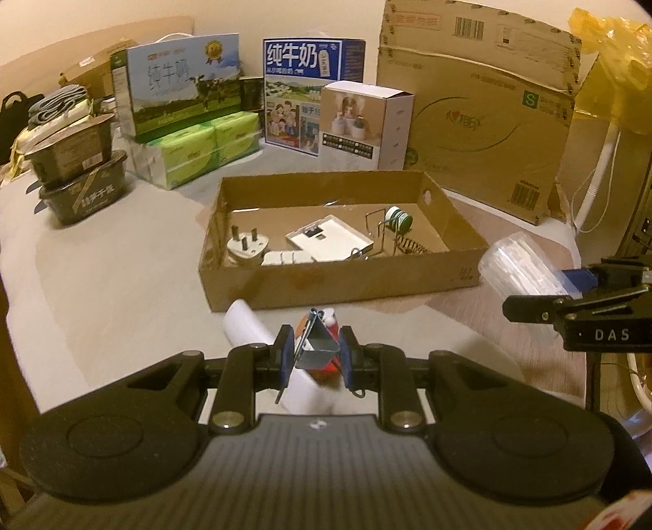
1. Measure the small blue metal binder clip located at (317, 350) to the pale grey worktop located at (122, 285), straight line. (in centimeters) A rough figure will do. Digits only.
33
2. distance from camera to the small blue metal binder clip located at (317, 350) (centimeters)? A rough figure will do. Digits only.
14
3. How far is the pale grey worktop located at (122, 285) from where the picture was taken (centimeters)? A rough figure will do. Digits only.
34
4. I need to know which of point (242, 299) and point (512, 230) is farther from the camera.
point (512, 230)
